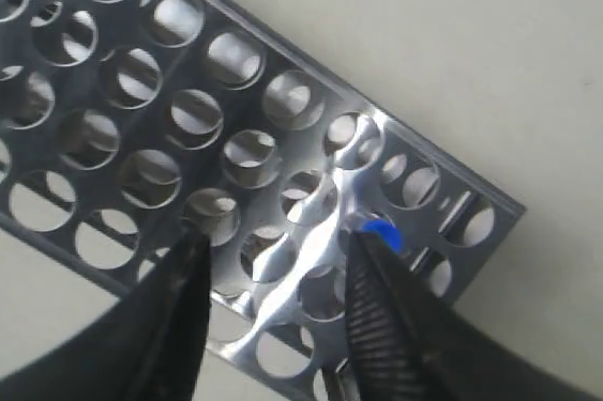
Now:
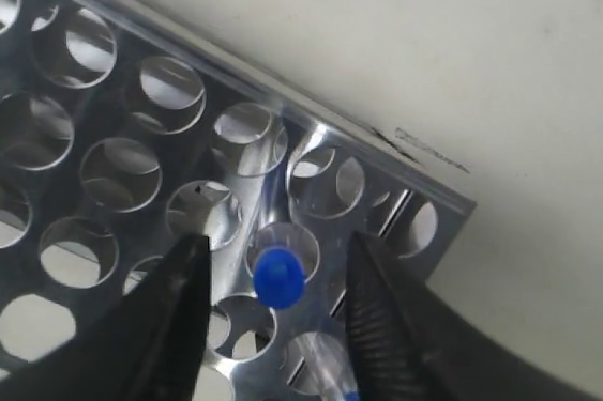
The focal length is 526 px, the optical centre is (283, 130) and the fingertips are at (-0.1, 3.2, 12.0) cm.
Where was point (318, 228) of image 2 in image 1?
[395, 215]
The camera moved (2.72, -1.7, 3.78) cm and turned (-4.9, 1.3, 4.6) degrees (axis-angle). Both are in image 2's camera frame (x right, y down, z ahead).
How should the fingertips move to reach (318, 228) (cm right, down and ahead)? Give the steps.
Same point in image 1: (395, 215)
Lens distortion: small
Without the rotation = (395, 215) rotated by (4.9, -1.3, -4.6) degrees = (386, 161)
Shift in x = 386 - 318 = 68 px
Pixels from centre = 386 - 283 = 103 px
Depth = (focal length * move right - pixels from centre * move ahead) / shift = (526 * 2.72 - 103 * 3.78) / 68 = (1430.72 - 389.34) / 68 = 1041.38 / 68 = 15.3 cm
Right of the camera = (x - centre x) * depth / focal length = (318 - 283) * 15.3 / 526 = 1.0 cm
Down from the camera = (y - centre y) * depth / focal length = (228 - 130) * 15.3 / 526 = 2.9 cm
Offset = (right, down, depth) - fingertips = (1.0, 2.9, 15.3) - (-0.1, 3.2, 12.0) = (1.1, -0.3, 3.3) cm
Between the fingers? no
